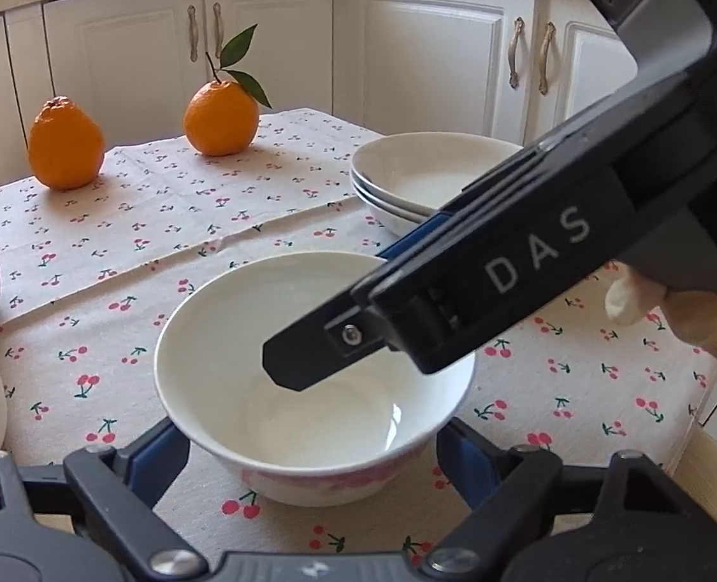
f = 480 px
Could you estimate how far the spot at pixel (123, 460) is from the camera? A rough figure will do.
It's about 10 centimetres away.
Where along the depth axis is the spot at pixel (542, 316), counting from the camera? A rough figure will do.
It's 27 centimetres away.
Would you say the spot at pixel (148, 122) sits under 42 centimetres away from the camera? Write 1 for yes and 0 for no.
0
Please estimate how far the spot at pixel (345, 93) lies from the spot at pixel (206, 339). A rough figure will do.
Best guess: 125 centimetres.
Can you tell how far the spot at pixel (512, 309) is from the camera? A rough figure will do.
It's 8 centimetres away.
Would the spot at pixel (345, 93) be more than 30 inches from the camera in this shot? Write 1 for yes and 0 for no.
1
